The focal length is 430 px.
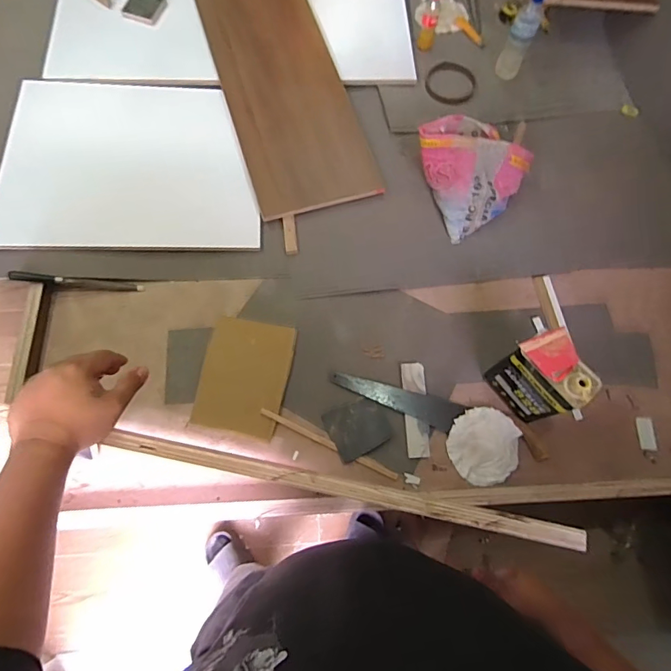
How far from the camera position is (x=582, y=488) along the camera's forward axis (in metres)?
0.986

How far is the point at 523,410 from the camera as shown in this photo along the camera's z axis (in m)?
1.041

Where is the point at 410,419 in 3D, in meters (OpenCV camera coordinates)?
(0.185, 0.208, 1.065)

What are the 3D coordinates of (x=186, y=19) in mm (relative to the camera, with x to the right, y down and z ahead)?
(-489, -1038, 1418)

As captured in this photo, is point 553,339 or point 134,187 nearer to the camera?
point 553,339

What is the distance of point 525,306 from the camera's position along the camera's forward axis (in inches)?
46.81

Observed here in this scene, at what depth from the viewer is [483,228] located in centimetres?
128.3

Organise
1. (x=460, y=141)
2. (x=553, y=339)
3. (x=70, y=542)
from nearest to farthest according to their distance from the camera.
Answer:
(x=553, y=339)
(x=460, y=141)
(x=70, y=542)

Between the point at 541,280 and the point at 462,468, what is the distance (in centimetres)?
56.6

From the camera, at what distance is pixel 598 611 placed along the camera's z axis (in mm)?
1248

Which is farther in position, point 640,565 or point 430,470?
point 640,565

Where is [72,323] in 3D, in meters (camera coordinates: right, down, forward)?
(-0.685, -0.030, 1.125)

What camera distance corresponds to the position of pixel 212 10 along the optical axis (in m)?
1.423

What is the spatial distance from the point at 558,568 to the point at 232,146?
5.329ft

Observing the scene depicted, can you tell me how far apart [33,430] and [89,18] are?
1573mm

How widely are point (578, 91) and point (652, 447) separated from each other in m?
1.109

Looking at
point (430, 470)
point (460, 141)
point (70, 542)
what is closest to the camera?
point (430, 470)

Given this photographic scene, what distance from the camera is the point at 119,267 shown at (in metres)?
1.159

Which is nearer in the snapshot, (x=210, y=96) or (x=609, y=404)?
(x=609, y=404)

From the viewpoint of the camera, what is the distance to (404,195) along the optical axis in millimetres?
1279

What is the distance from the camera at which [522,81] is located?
141.8cm

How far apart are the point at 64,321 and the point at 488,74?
1.527m

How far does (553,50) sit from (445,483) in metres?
1.392
